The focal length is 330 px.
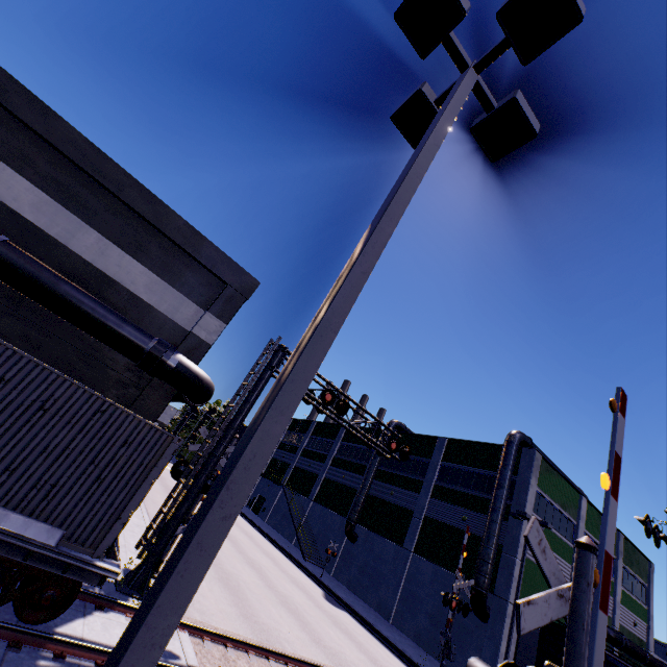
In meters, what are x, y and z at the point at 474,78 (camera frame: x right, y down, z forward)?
(1.87, -3.38, 4.42)

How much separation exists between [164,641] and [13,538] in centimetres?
687

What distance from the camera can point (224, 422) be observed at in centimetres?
1159

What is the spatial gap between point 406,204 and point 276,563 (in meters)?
29.4

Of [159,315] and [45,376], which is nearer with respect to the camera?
[45,376]

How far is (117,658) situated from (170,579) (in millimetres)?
370

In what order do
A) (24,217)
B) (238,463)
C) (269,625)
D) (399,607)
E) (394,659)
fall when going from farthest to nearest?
(399,607) > (394,659) > (269,625) > (24,217) > (238,463)

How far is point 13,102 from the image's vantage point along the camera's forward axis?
10.7m

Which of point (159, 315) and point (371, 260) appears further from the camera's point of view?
point (159, 315)

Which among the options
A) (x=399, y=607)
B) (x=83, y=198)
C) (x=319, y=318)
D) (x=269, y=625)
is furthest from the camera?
(x=399, y=607)

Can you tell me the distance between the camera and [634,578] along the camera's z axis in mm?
31750

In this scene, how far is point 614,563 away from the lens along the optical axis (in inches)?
1172

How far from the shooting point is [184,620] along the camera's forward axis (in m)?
9.30

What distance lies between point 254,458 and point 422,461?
1314 inches

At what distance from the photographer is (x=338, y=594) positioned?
972 inches

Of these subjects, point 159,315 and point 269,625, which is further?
point 269,625

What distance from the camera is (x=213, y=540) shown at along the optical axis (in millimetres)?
1869

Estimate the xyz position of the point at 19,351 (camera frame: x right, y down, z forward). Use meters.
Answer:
(-6.18, 0.36, 6.55)

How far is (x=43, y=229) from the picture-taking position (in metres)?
10.8

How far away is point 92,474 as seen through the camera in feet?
22.7

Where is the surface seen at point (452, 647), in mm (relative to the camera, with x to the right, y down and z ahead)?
(6452, 16989, 18031)

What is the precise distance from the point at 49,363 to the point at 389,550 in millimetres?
28945

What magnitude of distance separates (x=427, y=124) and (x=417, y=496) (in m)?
31.2
